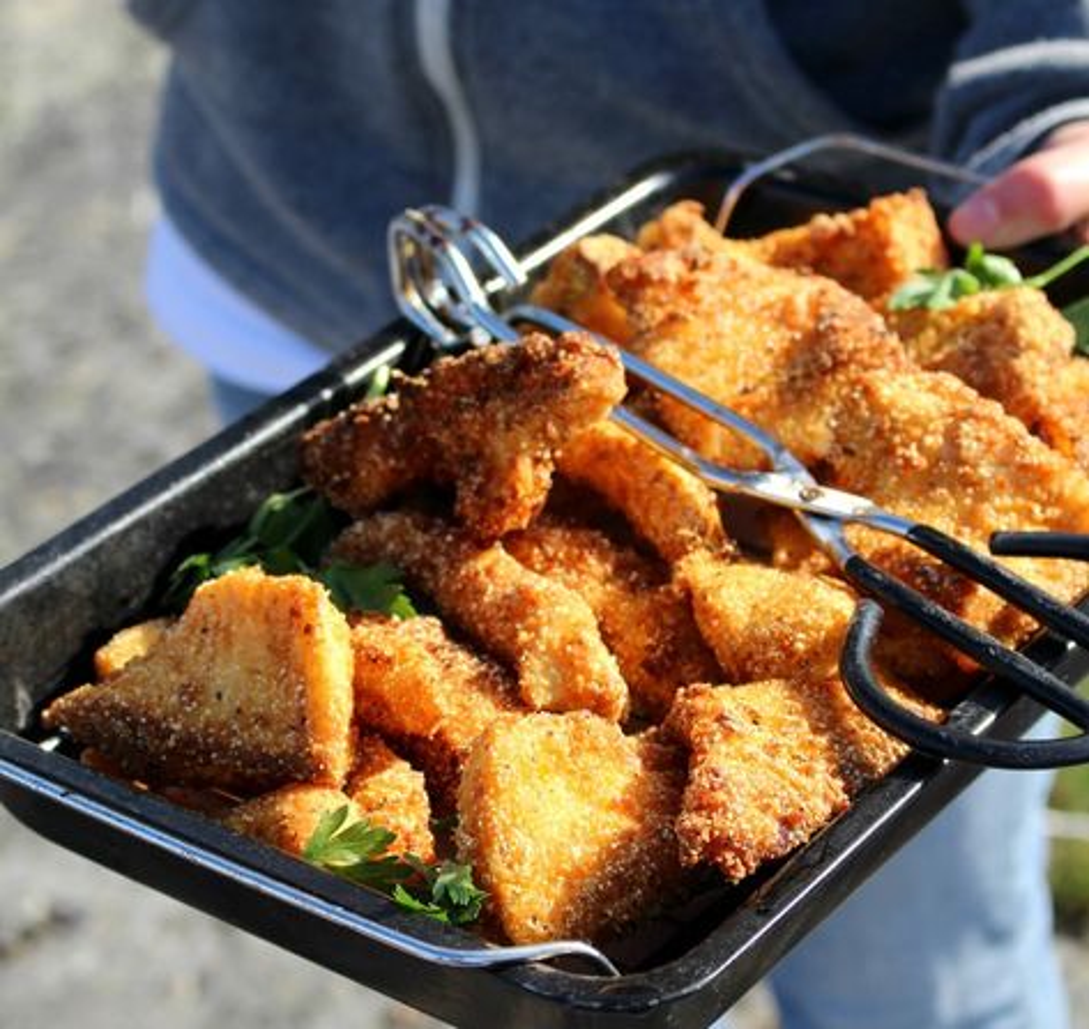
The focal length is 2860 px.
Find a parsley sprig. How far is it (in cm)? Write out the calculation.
Position in the image: (295, 553)
Edge pixels: (189, 555), (399, 572)
Apparent span = sqrt((399 - 189)^2 + (572 - 555)^2) = 211 px
True span: about 6.3 cm
Depth = focal length * true span / apparent span = 2860 * 6.3 / 211 = 85.4 cm
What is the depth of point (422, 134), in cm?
111.5
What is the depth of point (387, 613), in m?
0.811
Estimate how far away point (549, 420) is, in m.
0.811
